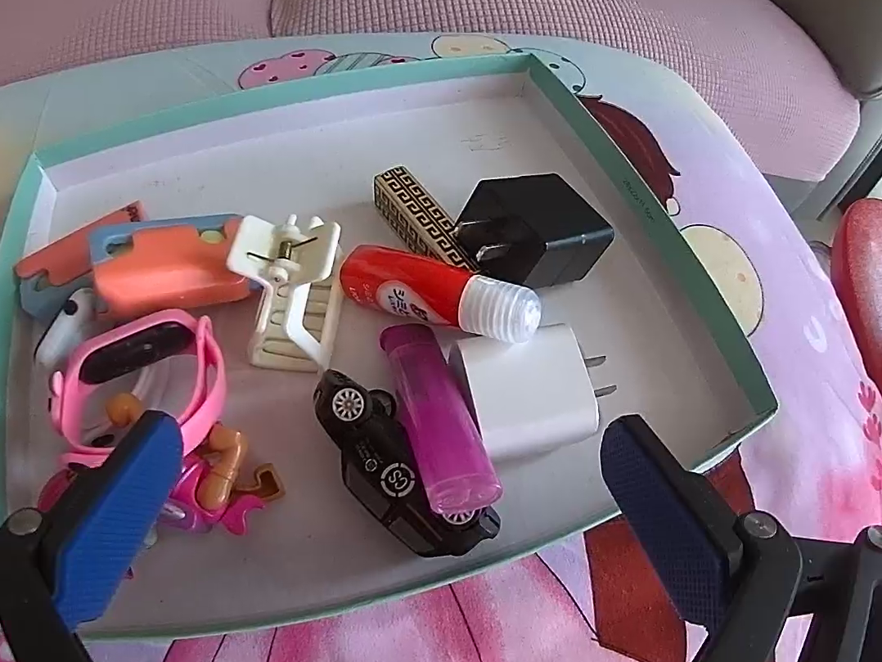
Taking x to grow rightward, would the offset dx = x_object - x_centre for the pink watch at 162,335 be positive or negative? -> Negative.
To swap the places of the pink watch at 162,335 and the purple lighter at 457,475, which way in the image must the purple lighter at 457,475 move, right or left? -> Left.
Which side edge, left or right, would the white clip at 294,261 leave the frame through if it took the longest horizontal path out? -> Right.
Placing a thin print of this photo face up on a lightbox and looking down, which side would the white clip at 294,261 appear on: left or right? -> Left.
